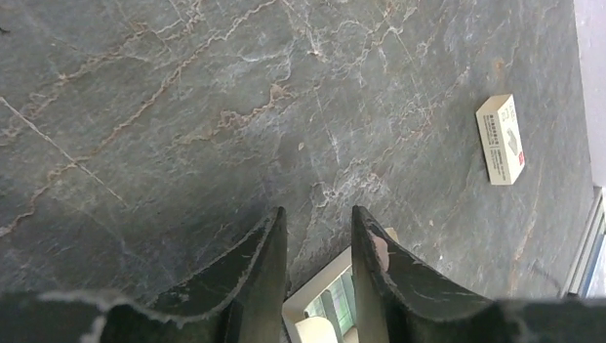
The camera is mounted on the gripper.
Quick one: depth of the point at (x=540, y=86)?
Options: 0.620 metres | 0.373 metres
0.373 metres
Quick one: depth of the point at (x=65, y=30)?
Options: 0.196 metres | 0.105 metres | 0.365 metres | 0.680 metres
0.105 metres
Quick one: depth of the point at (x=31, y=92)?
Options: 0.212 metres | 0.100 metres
0.100 metres
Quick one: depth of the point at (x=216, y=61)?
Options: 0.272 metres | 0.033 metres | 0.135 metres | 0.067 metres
0.135 metres
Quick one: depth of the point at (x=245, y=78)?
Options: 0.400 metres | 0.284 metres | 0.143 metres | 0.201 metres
0.143 metres
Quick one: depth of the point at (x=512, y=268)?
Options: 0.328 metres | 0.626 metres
0.328 metres
